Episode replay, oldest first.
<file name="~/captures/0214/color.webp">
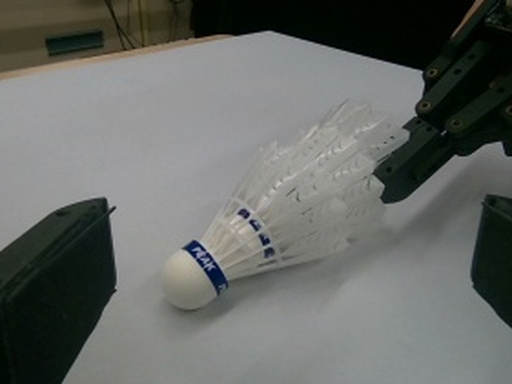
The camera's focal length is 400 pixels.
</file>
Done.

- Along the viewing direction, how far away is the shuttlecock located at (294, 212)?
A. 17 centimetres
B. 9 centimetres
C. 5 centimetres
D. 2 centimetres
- A. 17 centimetres
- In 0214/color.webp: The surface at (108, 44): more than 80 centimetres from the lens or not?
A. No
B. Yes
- B. Yes
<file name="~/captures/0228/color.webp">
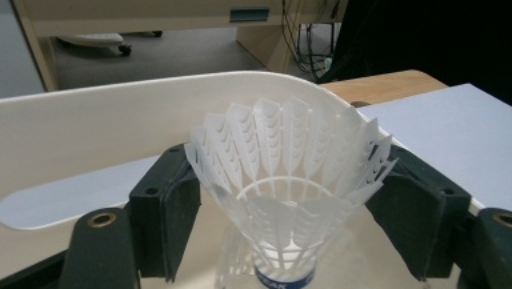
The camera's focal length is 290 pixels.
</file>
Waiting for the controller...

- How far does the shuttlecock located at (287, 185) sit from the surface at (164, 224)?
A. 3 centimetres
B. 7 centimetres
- B. 7 centimetres
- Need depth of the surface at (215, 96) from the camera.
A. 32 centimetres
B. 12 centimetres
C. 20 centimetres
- B. 12 centimetres
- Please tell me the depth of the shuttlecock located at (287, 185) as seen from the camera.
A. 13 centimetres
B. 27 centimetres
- A. 13 centimetres
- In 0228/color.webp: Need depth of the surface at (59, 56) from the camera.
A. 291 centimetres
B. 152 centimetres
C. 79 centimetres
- B. 152 centimetres
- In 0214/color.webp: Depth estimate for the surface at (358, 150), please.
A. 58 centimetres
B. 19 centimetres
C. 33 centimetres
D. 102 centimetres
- B. 19 centimetres
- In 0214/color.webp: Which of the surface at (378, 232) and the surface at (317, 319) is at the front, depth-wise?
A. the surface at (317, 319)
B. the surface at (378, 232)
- A. the surface at (317, 319)
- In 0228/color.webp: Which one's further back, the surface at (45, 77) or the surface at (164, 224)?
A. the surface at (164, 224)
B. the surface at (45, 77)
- B. the surface at (45, 77)
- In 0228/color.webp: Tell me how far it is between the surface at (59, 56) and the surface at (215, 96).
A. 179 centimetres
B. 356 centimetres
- A. 179 centimetres
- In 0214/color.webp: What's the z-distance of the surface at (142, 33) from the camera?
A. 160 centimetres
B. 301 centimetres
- A. 160 centimetres
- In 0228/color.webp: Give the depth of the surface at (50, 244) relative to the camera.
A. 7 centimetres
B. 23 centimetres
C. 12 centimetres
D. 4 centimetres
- C. 12 centimetres
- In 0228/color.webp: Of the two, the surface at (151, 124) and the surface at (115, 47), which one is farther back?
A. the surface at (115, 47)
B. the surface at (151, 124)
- A. the surface at (115, 47)
